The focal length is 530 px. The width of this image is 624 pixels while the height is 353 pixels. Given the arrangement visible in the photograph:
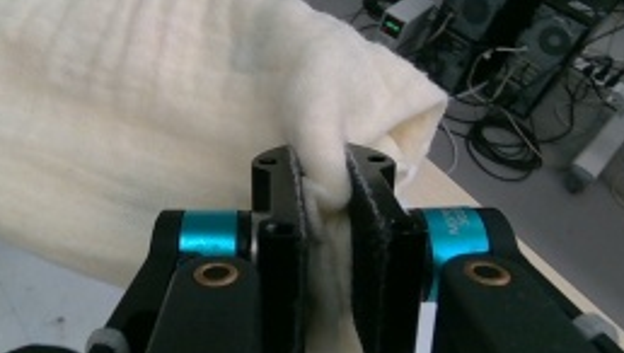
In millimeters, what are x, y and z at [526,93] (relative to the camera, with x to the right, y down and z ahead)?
(636, -251, 1636)

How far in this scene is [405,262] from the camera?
3.12 inches

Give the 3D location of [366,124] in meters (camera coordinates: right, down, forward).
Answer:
(0.013, -0.013, 0.132)

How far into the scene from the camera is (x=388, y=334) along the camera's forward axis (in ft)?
0.27

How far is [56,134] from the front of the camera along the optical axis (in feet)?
0.42

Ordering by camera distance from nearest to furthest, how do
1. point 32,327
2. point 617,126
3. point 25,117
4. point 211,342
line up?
point 211,342
point 25,117
point 32,327
point 617,126

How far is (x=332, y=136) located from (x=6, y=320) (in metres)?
0.24

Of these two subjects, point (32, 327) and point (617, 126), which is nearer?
point (32, 327)

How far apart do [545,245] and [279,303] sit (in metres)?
1.43

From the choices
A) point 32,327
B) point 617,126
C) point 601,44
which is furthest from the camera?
point 601,44

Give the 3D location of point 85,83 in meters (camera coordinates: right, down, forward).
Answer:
(-0.059, -0.024, 0.132)

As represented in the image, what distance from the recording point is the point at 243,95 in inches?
5.36

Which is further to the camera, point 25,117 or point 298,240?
point 25,117

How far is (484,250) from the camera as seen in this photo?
0.263 ft

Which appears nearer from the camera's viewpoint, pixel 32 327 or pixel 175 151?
pixel 175 151

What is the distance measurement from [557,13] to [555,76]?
191 mm

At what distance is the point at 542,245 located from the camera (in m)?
1.37

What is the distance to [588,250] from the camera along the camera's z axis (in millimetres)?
1397

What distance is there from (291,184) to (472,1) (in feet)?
5.15

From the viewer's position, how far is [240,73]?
137 millimetres

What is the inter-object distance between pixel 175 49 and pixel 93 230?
0.171 ft

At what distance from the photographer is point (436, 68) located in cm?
168.4

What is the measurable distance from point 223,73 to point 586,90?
203.6 cm
